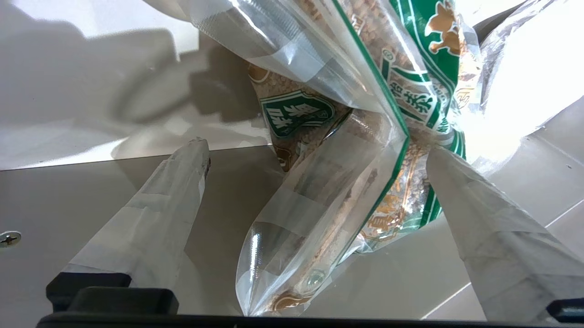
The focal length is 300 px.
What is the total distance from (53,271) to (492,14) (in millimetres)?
336

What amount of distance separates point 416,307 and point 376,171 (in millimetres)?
105

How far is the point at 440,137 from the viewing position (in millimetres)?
120

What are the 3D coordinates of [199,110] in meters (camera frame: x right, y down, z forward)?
(-0.055, -0.034, 0.176)

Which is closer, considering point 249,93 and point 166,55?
point 166,55

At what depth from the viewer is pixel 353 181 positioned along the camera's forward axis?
0.338 ft

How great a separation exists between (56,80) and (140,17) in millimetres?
49

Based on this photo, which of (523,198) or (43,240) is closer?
(43,240)

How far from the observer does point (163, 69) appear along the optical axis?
0.493 feet

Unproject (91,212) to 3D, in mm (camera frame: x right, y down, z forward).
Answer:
(-97, 22, 143)

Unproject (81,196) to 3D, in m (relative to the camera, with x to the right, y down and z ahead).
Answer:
(-0.105, 0.014, 0.147)

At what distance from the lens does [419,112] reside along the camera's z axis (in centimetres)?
11.2

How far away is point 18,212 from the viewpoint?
0.435ft

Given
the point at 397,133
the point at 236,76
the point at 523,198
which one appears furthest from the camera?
the point at 523,198

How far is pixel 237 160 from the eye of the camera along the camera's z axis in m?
0.206

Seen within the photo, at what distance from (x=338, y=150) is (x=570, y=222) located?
1.078ft

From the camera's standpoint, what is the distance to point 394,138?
101 mm

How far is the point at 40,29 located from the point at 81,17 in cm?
1.6

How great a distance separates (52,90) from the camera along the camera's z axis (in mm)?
135

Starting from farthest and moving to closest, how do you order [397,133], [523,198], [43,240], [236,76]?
1. [523,198]
2. [236,76]
3. [43,240]
4. [397,133]

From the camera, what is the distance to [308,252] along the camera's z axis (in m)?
0.108

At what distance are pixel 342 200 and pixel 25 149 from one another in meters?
0.155
